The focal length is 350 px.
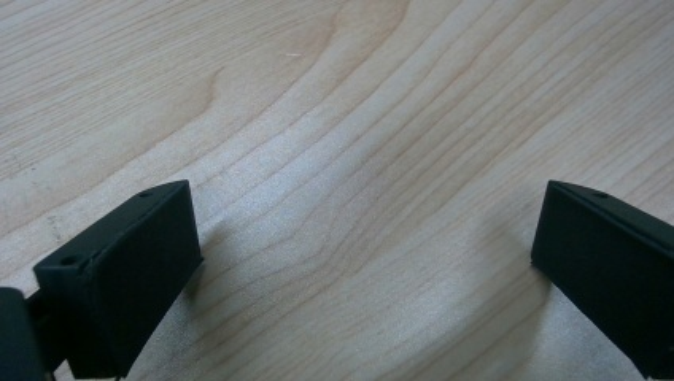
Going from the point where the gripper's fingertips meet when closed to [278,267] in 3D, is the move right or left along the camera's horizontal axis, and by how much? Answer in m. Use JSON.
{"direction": "left", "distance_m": 0.026}

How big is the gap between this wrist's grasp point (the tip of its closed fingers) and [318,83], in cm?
4.9

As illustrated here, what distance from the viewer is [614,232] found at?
0.07 metres

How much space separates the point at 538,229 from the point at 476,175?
0.03 meters

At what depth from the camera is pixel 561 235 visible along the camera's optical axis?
7.8 cm

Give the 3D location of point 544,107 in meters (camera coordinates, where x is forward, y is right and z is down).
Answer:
(0.117, 0.071, -0.029)

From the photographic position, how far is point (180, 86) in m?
0.12

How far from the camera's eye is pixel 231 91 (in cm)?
12.0

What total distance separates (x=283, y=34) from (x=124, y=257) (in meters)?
0.10

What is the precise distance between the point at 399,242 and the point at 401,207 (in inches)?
0.42

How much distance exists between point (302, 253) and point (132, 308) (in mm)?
45

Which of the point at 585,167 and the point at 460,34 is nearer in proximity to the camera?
the point at 585,167

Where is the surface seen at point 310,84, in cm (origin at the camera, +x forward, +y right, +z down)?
(12.1, -0.9, -3.7)

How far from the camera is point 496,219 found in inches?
3.98

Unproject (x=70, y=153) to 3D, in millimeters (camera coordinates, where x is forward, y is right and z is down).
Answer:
(111, -86, -12)

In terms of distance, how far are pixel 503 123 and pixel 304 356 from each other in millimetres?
95

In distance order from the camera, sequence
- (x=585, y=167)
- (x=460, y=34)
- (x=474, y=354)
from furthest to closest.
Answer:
1. (x=460, y=34)
2. (x=585, y=167)
3. (x=474, y=354)

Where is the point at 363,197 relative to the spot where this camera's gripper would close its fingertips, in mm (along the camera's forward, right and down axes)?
(-9, -2, -5)

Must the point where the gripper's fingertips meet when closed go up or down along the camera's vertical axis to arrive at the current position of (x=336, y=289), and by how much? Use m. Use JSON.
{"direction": "down", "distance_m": 0.019}

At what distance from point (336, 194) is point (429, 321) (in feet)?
0.14

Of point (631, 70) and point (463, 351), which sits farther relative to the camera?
point (631, 70)

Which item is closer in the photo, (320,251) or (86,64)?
(320,251)

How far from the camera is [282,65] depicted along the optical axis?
0.12 meters

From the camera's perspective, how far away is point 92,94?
0.12 metres

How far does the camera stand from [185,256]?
0.258 ft

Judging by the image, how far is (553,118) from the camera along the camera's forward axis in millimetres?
115

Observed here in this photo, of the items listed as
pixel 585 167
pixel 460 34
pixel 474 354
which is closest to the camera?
pixel 474 354
